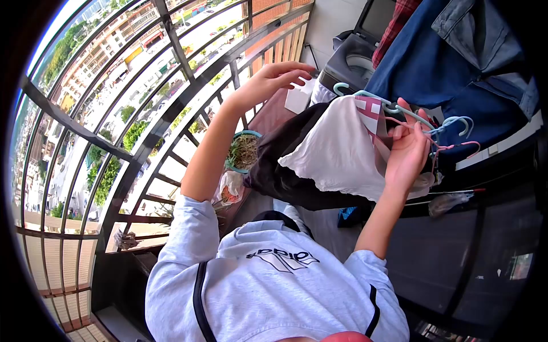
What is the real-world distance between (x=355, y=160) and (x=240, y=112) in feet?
0.81

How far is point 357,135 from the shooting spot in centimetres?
27.7

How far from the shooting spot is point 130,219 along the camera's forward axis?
0.59 metres

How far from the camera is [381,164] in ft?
1.01

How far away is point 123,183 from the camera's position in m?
0.50

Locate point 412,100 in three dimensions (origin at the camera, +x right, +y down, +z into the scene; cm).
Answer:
(30.6, -16.2, 29.9)

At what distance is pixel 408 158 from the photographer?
0.22 m

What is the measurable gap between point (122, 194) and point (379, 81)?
1.00 meters

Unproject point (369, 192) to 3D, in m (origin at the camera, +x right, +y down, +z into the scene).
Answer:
(0.259, 0.064, 0.463)

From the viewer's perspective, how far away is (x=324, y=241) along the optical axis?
149.1 cm

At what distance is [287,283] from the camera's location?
232mm

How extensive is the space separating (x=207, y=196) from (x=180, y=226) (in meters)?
0.10

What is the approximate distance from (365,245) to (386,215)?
0.367 feet

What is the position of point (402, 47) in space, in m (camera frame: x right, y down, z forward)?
(0.269, -0.270, 0.244)

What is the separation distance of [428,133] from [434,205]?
1118 mm

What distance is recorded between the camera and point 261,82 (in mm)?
278

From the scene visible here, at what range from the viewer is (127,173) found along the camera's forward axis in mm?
498

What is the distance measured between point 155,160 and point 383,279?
2.947ft
